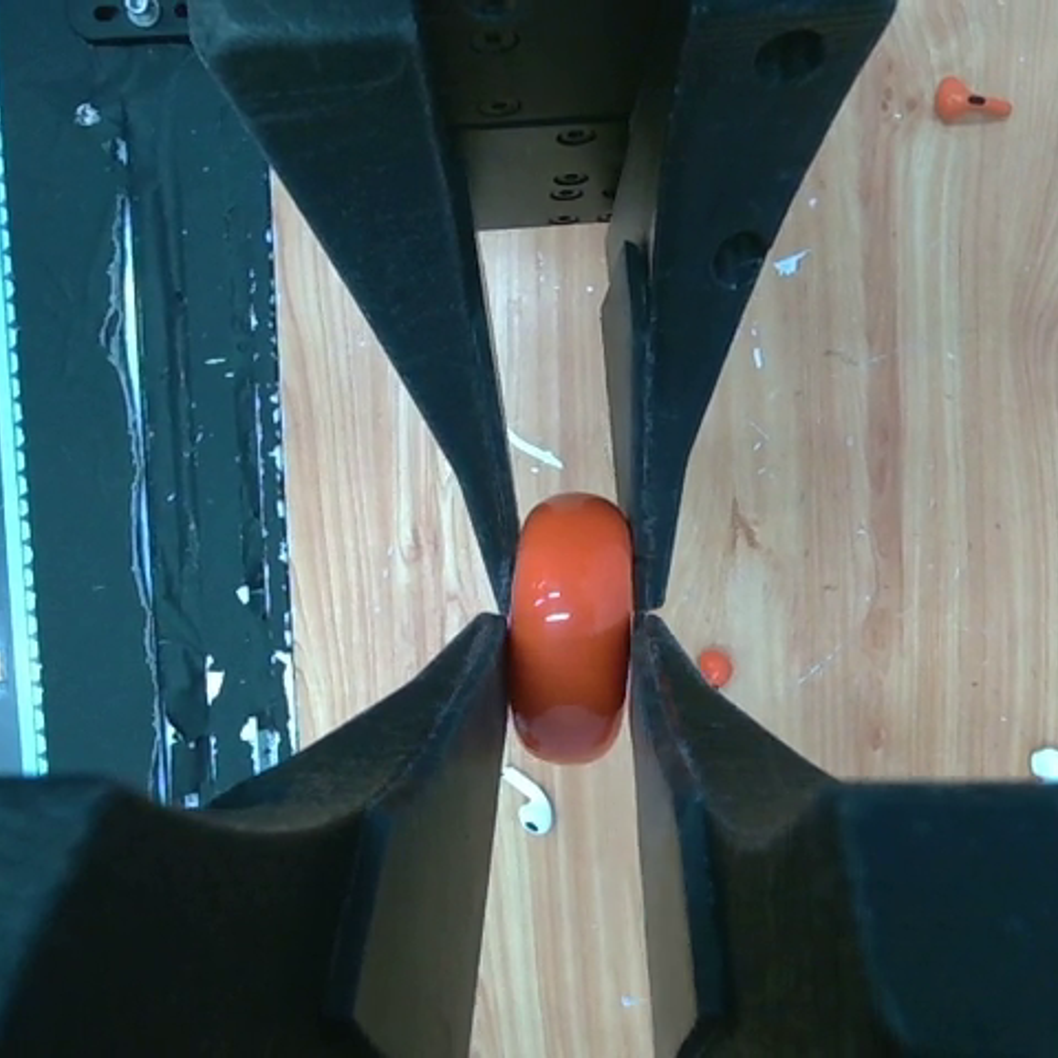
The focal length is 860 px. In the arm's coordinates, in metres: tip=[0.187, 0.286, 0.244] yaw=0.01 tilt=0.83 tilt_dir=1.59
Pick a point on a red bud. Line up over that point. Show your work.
Red bud: pixel (970, 100)
Spot straight below the gripper: (569, 636)
Gap right in the picture ≈ 0.158 m
Gap up in the picture ≈ 0.188 m
Picture right, in the arm's axes = (cos(yaw), sin(yaw)) = (cos(0.01), sin(0.01)) = (1.000, 0.010)
Picture up, in the arm's axes = (-sin(yaw), cos(yaw)) = (-0.010, 1.000)
Move = gap right * picture right + gap up * picture up = 0.158 * (1.000, 0.010) + 0.188 * (-0.010, 1.000) = (0.156, 0.190) m
Target = tip + move = (0.187, 0.286) + (0.156, 0.190) = (0.343, 0.476) m
Length of the move = sqrt(0.156^2 + 0.190^2) = 0.246 m
Already lined up (within 0.02 m)? 0.246 >= 0.02, so no
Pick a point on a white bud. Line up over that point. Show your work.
White bud: pixel (532, 801)
Spot straight below the gripper: (569, 636)
Gap right in the picture ≈ -0.028 m
Gap up in the picture ≈ -0.113 m
Picture right, in the arm's axes = (cos(yaw), sin(yaw)) = (cos(0.01), sin(0.01)) = (1.000, 0.010)
Picture up, in the arm's axes = (-sin(yaw), cos(yaw)) = (-0.010, 1.000)
Move = gap right * picture right + gap up * picture up = -0.028 * (1.000, 0.010) + (-0.113) * (-0.010, 1.000) = (-0.027, -0.113) m
Target = tip + move = (0.187, 0.286) + (-0.027, -0.113) = (0.160, 0.173) m
Length of the move = sqrt((-0.027)^2 + (-0.113)^2) = 0.116 m
Already lined up (within 0.02 m)? 0.116 >= 0.02, so no
